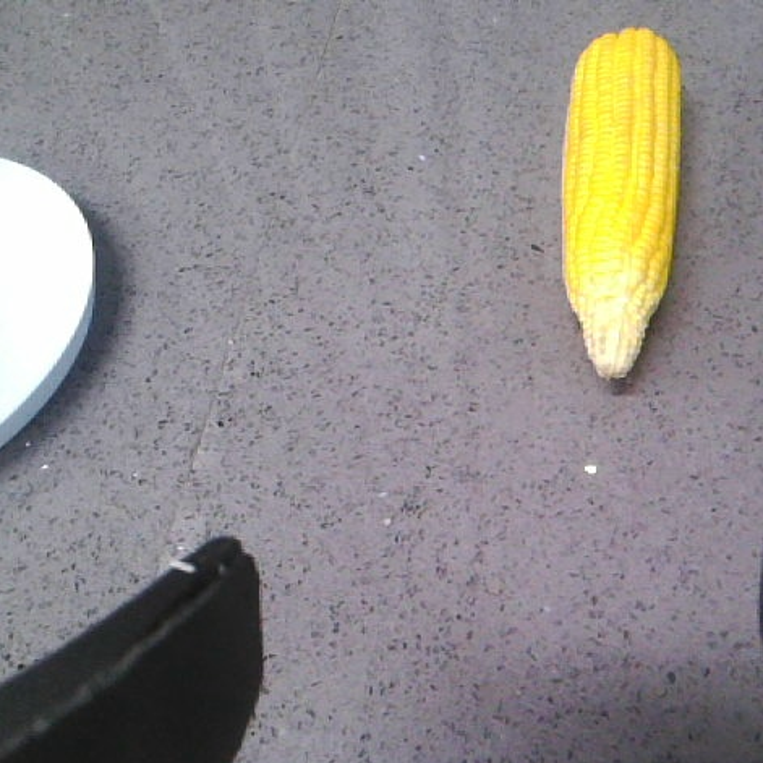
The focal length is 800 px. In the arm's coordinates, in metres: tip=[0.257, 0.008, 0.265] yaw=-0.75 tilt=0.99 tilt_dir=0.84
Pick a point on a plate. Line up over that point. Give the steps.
Plate: at (39, 238)
Spot straight below the gripper: below the picture
Offset right in the picture ~ -0.207 m
Offset up in the picture ~ 0.210 m
Picture right, in the arm's axes = (cos(yaw), sin(yaw)) = (cos(-0.75), sin(-0.75)) = (0.732, -0.682)
Picture up, in the arm's axes = (-sin(yaw), cos(yaw)) = (0.682, 0.732)
Move = offset right * picture right + offset up * picture up = -0.207 * (0.732, -0.682) + 0.210 * (0.682, 0.732) = (-0.008, 0.295) m
New position = tip + move = (0.257, 0.008) + (-0.008, 0.295) = (0.249, 0.303) m
Distance to move = sqrt((-0.008)**2 + 0.295**2) = 0.295 m
Already lined up (within 0.02 m)? 0.295 >= 0.02, so no
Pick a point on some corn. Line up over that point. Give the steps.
Corn: at (626, 89)
Spot straight below the gripper: below the picture
Offset right in the picture ~ 0.048 m
Offset up in the picture ~ 0.258 m
Picture right, in the arm's axes = (cos(yaw), sin(yaw)) = (cos(-0.75), sin(-0.75)) = (0.732, -0.682)
Picture up, in the arm's axes = (-sin(yaw), cos(yaw)) = (0.682, 0.732)
Move = offset right * picture right + offset up * picture up = 0.048 * (0.732, -0.682) + 0.258 * (0.682, 0.732) = (0.211, 0.156) m
New position = tip + move = (0.257, 0.008) + (0.211, 0.156) = (0.468, 0.164) m
Distance to move = sqrt(0.211**2 + 0.156**2) = 0.262 m
Already lined up (within 0.02 m)? 0.262 >= 0.02, so no
